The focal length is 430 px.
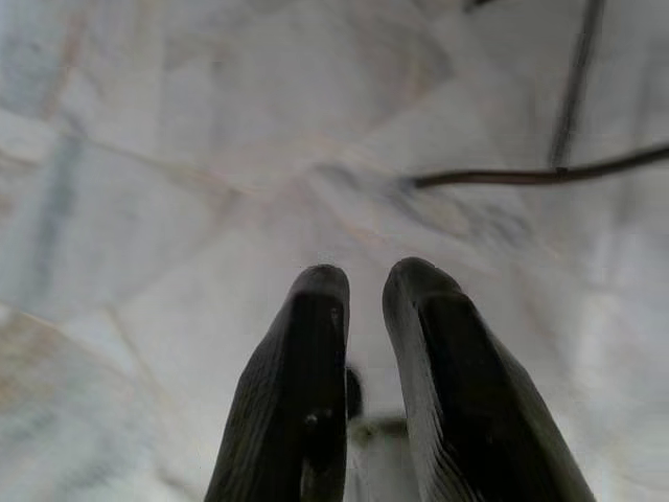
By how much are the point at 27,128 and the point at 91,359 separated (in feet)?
1.573

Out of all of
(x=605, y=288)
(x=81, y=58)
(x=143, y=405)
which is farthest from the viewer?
(x=81, y=58)

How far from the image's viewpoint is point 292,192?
765mm

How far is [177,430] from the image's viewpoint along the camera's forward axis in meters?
0.632

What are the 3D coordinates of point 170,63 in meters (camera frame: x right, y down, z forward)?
(-0.332, -0.374, 0.838)

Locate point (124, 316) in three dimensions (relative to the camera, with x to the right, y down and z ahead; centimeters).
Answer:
(-34.7, 10.6, 68.9)

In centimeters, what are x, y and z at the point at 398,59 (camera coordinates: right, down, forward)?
(12.3, -38.9, 85.5)

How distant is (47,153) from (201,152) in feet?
0.967

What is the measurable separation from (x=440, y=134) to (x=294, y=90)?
11.70 inches

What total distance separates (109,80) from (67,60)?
100mm

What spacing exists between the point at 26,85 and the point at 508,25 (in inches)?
38.57

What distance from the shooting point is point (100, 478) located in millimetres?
615

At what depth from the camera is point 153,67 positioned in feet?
2.743

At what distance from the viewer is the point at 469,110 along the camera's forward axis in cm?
83.3

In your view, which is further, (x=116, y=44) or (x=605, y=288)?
(x=116, y=44)

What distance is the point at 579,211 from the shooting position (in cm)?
77.8

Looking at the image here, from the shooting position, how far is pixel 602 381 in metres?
0.661

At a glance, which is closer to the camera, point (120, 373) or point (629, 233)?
point (120, 373)

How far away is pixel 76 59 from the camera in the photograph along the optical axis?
33.09 inches

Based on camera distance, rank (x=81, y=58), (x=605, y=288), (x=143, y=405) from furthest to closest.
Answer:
(x=81, y=58) → (x=605, y=288) → (x=143, y=405)

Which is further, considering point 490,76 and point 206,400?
point 490,76

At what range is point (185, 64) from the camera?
83.8 cm

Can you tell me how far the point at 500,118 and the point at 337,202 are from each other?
37.1 cm
